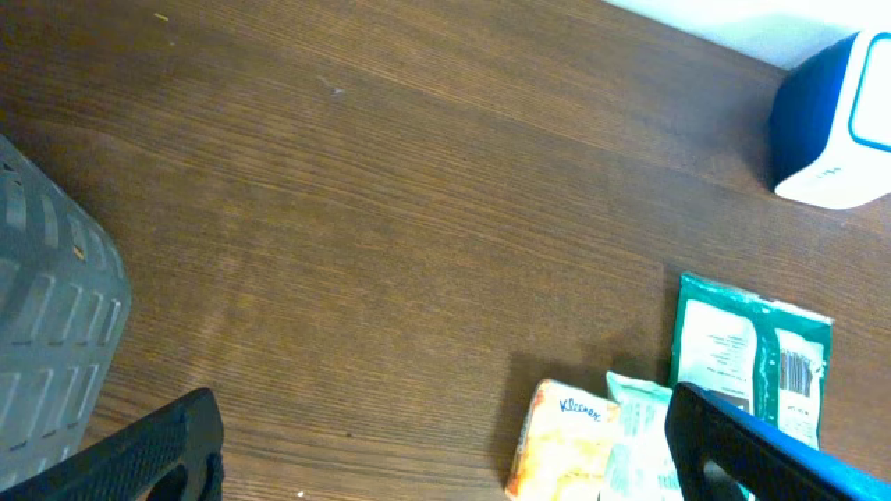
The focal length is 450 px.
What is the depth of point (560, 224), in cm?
34.5
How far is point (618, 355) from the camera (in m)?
0.33
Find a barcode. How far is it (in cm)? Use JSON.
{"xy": [797, 376], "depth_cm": 34.2}
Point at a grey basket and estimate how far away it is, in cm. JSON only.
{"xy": [63, 277], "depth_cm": 18.2}
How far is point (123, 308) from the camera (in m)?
0.26
